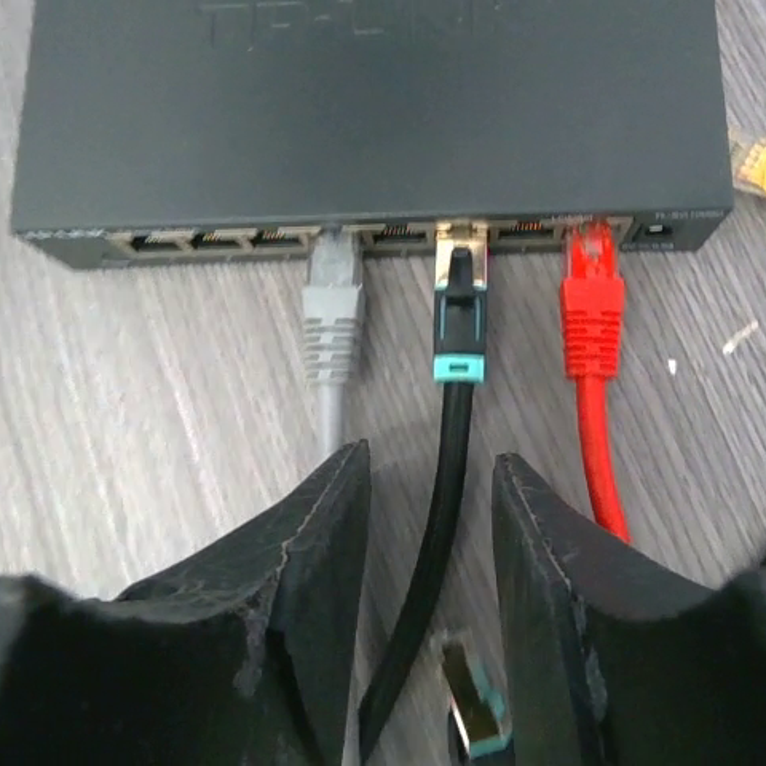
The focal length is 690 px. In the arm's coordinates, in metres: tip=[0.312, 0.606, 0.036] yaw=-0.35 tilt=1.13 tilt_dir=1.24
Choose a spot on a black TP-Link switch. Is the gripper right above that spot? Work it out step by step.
Black TP-Link switch: at (241, 123)
Where the gripper would land: (425, 470)
Gap right in the image ≈ -0.040 m
Gap up in the image ≈ 0.074 m
Image right, in the arm's axes = (cos(yaw), sin(yaw)) = (cos(-0.35), sin(-0.35)) = (0.939, -0.343)
Image up, in the arm's axes = (-sin(yaw), cos(yaw)) = (0.343, 0.939)
Move = gap right * image right + gap up * image up = -0.040 * (0.939, -0.343) + 0.074 * (0.343, 0.939) = (-0.012, 0.083) m
New position = tip + move = (0.312, 0.606) + (-0.012, 0.083) = (0.300, 0.689) m
Length of the move = sqrt((-0.012)^2 + 0.083^2) = 0.084 m
Lined up (within 0.02 m)? 0.084 >= 0.02, so no
